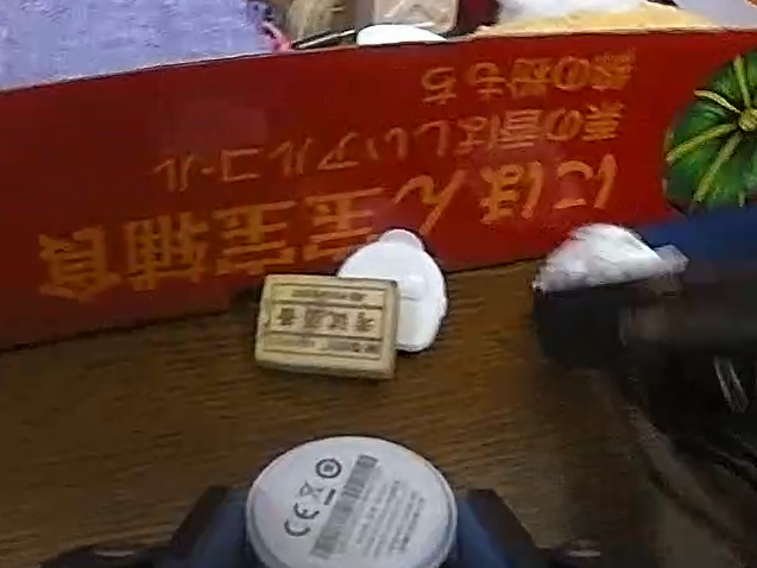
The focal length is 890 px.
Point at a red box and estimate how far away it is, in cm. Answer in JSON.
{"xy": [7, 237], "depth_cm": 18.7}
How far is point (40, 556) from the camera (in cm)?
16.0
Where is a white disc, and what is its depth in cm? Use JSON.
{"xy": [352, 534], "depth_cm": 15.1}
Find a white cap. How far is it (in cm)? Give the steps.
Location: (417, 290)
Edge pixels: (368, 243), (438, 332)
Apparent size = sqrt((438 - 368)**2 + (332 - 243)**2) = 113 px
Real size ~ 2.7 cm
Depth = focal length * real size / apparent size = 890 * 2.7 / 113 = 21.3 cm
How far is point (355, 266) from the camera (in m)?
0.213
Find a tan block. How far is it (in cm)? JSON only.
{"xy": [328, 326], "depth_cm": 19.9}
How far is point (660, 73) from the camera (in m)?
0.216
